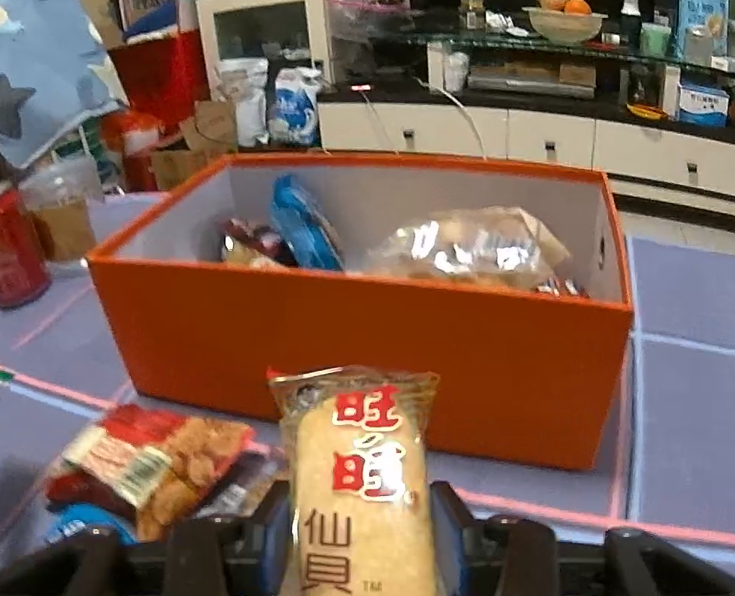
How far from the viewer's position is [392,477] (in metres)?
0.130

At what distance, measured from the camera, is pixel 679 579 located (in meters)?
0.069

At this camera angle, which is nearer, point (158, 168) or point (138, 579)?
point (138, 579)

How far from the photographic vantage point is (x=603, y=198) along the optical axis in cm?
33.5

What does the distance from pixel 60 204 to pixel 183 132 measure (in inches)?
46.43

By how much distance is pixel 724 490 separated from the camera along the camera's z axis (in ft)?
0.792

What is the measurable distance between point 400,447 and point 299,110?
170.5 centimetres

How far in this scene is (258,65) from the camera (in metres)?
1.726

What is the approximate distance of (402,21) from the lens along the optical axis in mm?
1619

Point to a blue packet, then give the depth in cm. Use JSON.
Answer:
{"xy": [305, 229], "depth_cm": 36.8}

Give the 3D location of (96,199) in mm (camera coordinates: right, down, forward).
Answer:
(-269, -104, 506)

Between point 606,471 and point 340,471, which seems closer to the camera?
point 340,471

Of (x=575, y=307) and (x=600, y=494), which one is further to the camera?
(x=600, y=494)

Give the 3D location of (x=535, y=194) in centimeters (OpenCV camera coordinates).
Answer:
(11.4, -7.2, 36.5)

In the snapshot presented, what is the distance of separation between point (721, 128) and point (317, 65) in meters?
1.229

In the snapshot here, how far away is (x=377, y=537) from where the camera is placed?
0.393 ft

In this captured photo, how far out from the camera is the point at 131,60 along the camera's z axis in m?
1.735

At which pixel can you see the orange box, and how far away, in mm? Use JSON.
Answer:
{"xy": [361, 341], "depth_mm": 259}

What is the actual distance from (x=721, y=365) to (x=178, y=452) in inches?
13.62
